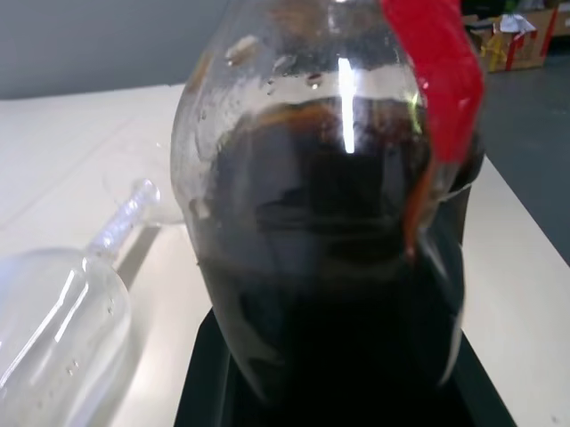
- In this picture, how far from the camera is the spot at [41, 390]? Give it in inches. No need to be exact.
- 7 inches
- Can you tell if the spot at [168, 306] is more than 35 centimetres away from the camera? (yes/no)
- no
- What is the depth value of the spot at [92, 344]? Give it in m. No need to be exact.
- 0.19 metres
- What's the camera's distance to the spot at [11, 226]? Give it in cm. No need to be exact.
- 32 centimetres
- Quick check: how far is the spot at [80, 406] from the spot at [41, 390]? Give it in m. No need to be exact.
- 0.02 metres
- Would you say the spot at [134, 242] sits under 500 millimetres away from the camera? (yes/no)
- yes
